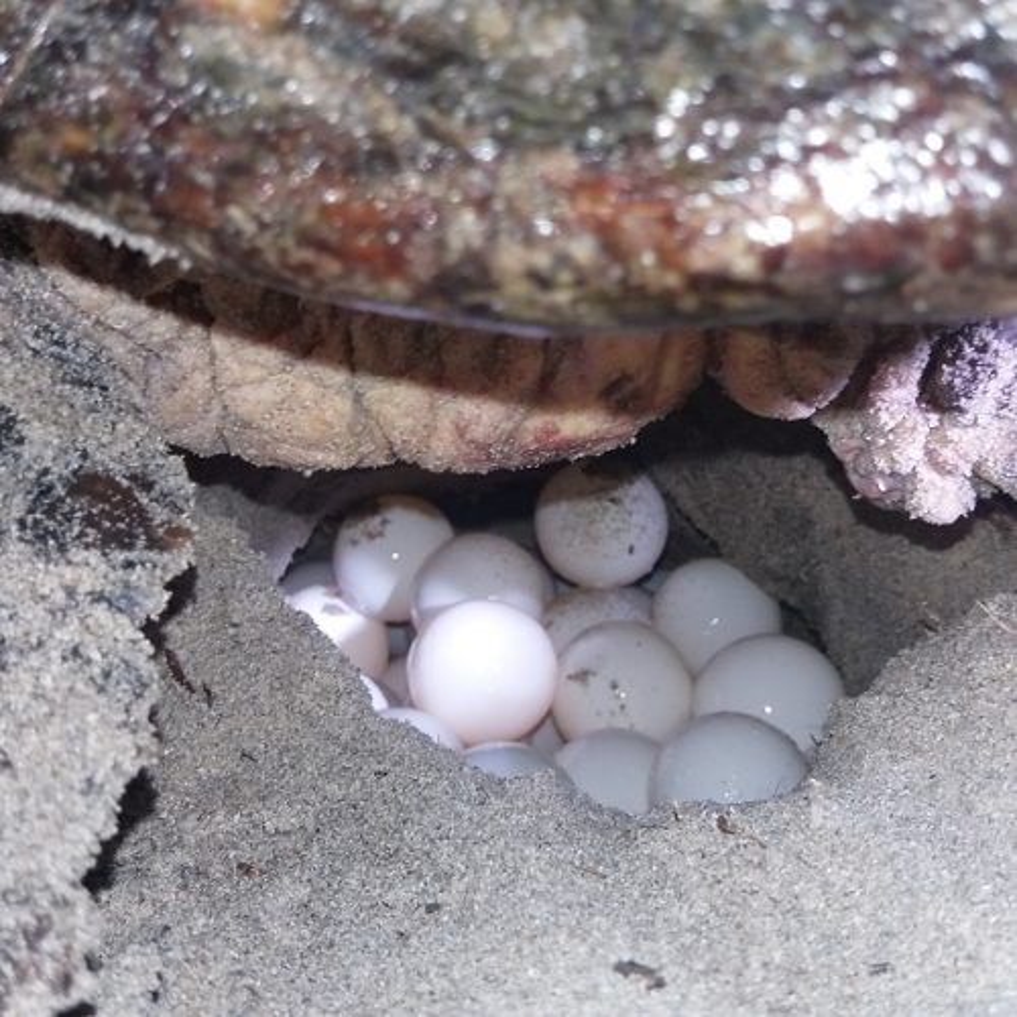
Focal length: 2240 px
the white turtle egg near (x=727, y=761) range from camera:
597 mm
camera-to-point (x=609, y=55) distance:
412 mm
est. distance the egg pile near (x=574, y=645) to point (x=184, y=151):
280 mm
the egg pile camera range:
669 mm
point (x=184, y=151) depth (from camera):
423 mm
point (x=755, y=259) distance from lens:
405 mm
